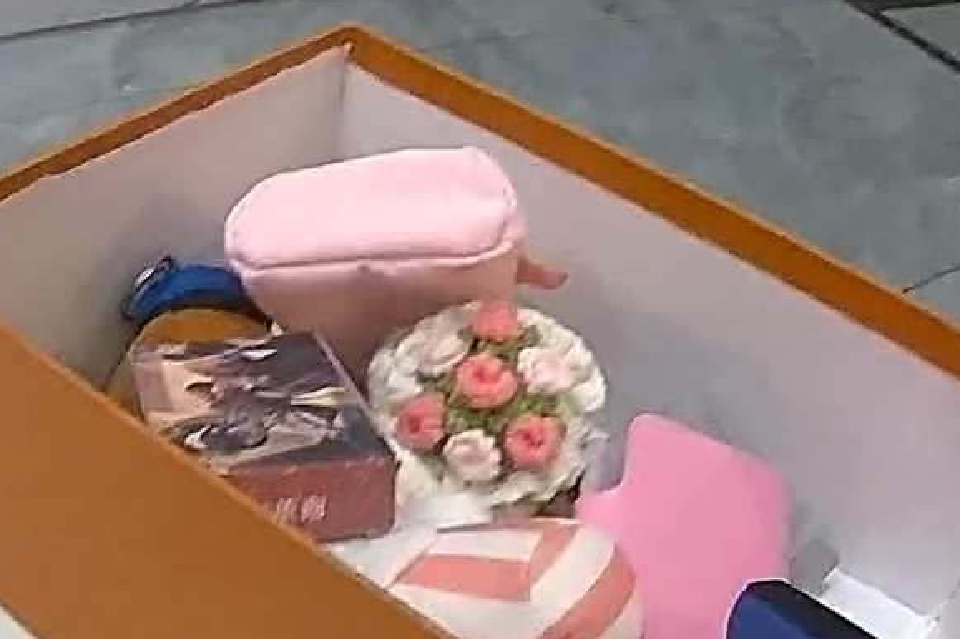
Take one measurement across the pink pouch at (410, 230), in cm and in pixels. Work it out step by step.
Actual size ≈ 8.5 cm
Endpoints: (257, 308), (509, 181)
Size in pixels = √((509 - 257)² + (308 - 181)²) = 282 px
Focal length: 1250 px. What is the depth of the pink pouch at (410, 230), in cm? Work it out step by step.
Depth = focal length × actual size / size in pixels = 1250 × 8.5 / 282 = 37.7 cm
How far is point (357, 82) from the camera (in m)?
0.46
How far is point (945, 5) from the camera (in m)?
2.15
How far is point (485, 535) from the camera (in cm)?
27.9
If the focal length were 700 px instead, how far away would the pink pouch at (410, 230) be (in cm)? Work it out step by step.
Depth = focal length × actual size / size in pixels = 700 × 8.5 / 282 = 21.1 cm
